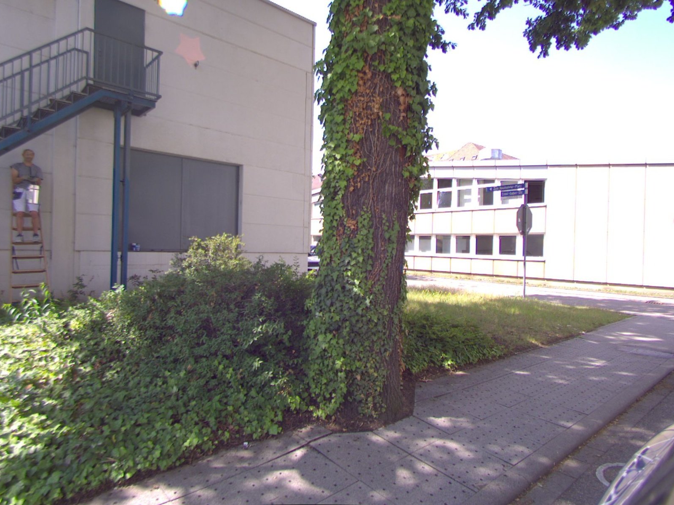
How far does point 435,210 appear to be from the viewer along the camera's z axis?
2432 cm

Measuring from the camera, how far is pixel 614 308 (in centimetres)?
1241

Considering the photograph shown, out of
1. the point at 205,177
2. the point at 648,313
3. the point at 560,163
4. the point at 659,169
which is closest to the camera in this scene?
the point at 205,177

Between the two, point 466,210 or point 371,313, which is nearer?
point 371,313

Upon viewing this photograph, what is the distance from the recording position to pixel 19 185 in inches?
292

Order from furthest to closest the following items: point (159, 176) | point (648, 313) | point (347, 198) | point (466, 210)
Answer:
point (466, 210)
point (648, 313)
point (159, 176)
point (347, 198)

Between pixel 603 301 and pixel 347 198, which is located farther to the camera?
pixel 603 301

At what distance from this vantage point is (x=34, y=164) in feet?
25.2

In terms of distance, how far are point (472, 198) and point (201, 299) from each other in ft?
71.1

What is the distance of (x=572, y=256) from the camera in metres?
19.2

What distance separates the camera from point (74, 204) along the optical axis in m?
8.37

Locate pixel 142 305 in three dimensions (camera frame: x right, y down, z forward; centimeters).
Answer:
(-190, 50, 399)

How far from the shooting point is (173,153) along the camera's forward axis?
9.82 meters

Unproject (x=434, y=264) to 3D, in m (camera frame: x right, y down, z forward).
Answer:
(5.58, 0.66, 24.36)

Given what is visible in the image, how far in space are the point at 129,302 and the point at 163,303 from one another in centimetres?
59

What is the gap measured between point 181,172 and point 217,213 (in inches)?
52.8

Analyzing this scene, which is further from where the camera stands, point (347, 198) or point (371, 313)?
point (371, 313)

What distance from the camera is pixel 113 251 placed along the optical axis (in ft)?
26.8

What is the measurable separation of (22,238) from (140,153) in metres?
2.99

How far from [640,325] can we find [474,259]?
13691 millimetres

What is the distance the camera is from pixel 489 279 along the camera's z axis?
21.1 metres

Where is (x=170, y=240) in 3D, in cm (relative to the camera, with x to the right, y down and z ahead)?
(-401, -27, 983)

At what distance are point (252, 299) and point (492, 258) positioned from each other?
1964 centimetres
